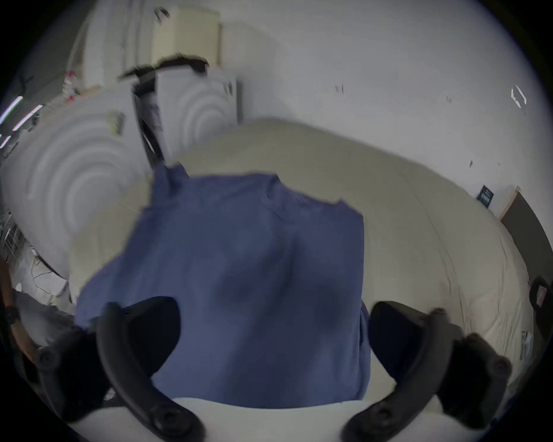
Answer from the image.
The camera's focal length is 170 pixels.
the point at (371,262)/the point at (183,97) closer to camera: the point at (371,262)
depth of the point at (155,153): 0.528 meters
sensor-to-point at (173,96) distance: 0.457 meters
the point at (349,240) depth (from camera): 0.243 meters
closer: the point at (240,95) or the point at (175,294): the point at (175,294)
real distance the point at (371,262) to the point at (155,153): 0.781 meters
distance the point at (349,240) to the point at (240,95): 1.153 meters
